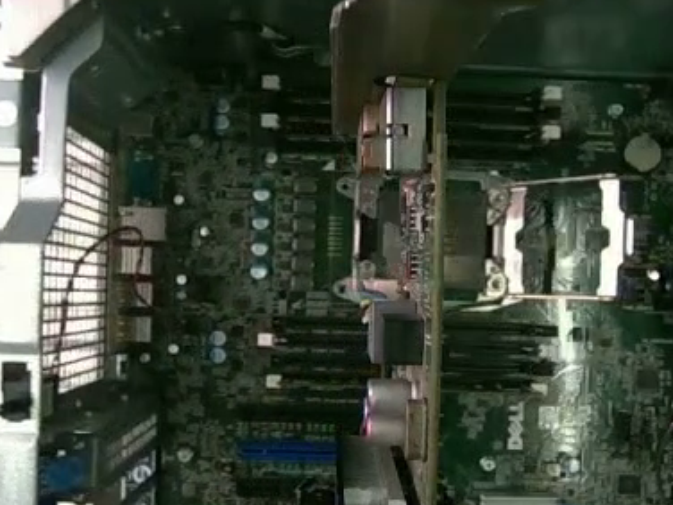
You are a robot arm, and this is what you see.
What's the as-the-crow-flies distance from the spot at pixel (13, 251) to the spot at pixel (604, 8), in inches? No need to be exact. Tell me briefly.
About 10 inches apart.

Is the spot at pixel (604, 8) at less than 8.8 inches from the camera? Return a boolean.
false

Give me the range from the camera to the spot at pixel (659, 267). Give it in inches. No need to be exact. Tell me briefly.
15 inches from the camera.

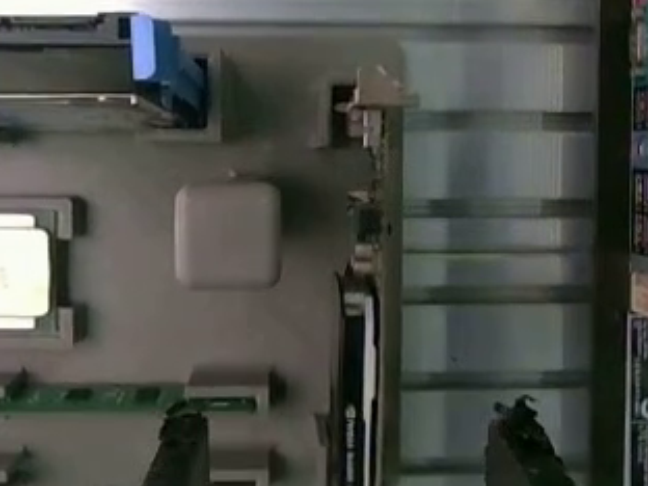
What's the as-the-crow-flies distance from the green memory stick near (75, 397) to the tray near (129, 306), in inches? No need to be exact. Tell me briefly.
About 2 inches apart.

Is the green memory stick near (75, 397) at less than 6 inches from the camera? Return a boolean.
false

Give me the range from the camera to the spot at pixel (399, 453). Give it in inches. No need to be exact. Tell me briefly.
15 inches from the camera.

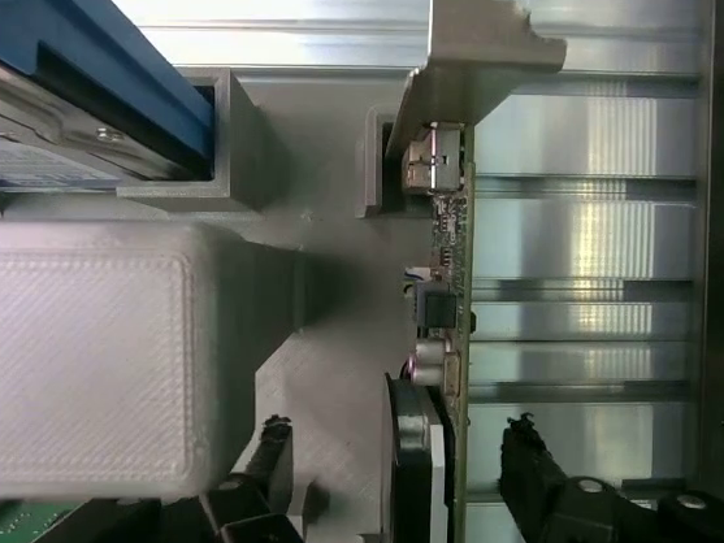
What's the as-the-crow-flies distance from the silvery metal bracket near (473, 53) to the gpu near (460, 276), in inches? No need to be exact. Tell me briefly.
About 2 inches apart.

Is the gpu near (460, 276) at less than 2 inches from the camera? Return a boolean.
false

Give me the range from the camera to the spot at pixel (631, 385). Give it in inches. No need to be exact. Tell me briefly.
8 inches from the camera.

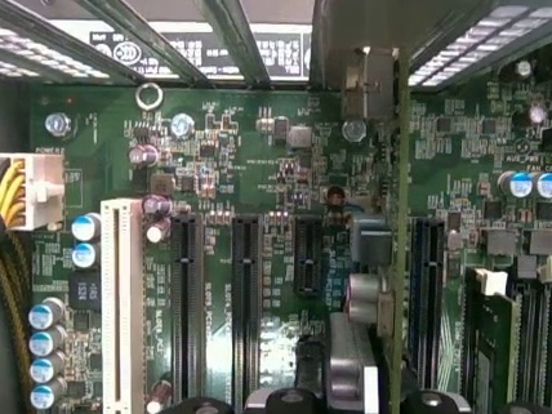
What's the as-the-crow-flies distance from the spot at pixel (13, 386) to the green motherboard near (257, 142), in inches? No need to be exact. Tell me briefly.
About 5 inches apart.

Is the green motherboard near (257, 142) at less than 10 inches from the camera? Return a boolean.
true

Give me the range from the camera to the spot at pixel (232, 97). Give it in inches. No need to be exact. Tell me briefly.
7 inches from the camera.

